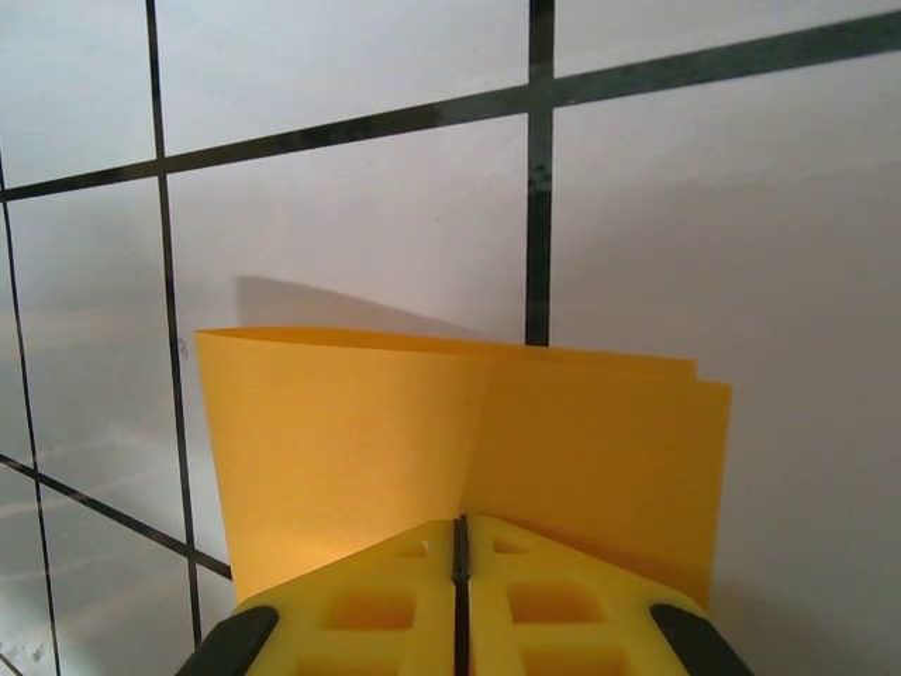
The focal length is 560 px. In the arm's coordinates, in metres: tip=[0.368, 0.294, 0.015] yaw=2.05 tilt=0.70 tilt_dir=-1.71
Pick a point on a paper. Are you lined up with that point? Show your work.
Paper: at (355, 437)
Spot straight below the gripper: (471, 543)
Offset right in the image ≈ -0.023 m
Offset up in the image ≈ 0.017 m
Image right, in the arm's axes = (cos(yaw), sin(yaw)) = (cos(2.05), sin(2.05)) = (-0.461, 0.887)
Image up, in the arm's axes = (-sin(yaw), cos(yaw)) = (-0.887, -0.461)
Move = offset right · image right + offset up · image up = -0.023 · (-0.461, 0.887) + 0.017 · (-0.887, -0.461) = (-0.004, -0.028) m
Goal = tip + move = (0.368, 0.294) + (-0.004, -0.028) = (0.364, 0.266) m
Distance to move = √((-0.004)² + (-0.028)²) = 0.028 m
Lined up (within 0.02 m)? 0.028 ≥ 0.02, so no
